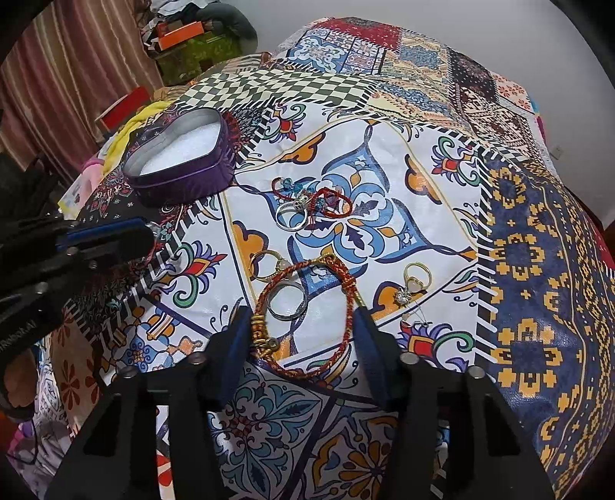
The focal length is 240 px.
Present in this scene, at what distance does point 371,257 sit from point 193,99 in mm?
297

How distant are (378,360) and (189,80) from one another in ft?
5.846

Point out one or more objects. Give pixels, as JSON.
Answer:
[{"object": "red bracelet", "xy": [307, 307]}]

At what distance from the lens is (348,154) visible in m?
0.163

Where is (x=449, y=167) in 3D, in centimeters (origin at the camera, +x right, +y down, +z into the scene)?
(11.5, -6.6, 14.7)

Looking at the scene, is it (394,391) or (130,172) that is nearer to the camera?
(394,391)

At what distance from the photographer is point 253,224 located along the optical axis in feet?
0.503

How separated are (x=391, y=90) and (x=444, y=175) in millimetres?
148

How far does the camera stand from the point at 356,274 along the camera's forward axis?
13.2 centimetres

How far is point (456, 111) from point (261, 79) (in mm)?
349

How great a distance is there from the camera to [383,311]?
120mm

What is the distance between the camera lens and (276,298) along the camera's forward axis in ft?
0.415

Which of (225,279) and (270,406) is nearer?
(270,406)

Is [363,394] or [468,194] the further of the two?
[468,194]

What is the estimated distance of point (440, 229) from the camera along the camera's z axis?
0.138 m

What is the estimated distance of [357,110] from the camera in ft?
0.580

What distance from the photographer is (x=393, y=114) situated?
0.177m

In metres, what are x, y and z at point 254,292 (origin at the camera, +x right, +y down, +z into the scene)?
(-0.025, 0.021, 0.129)
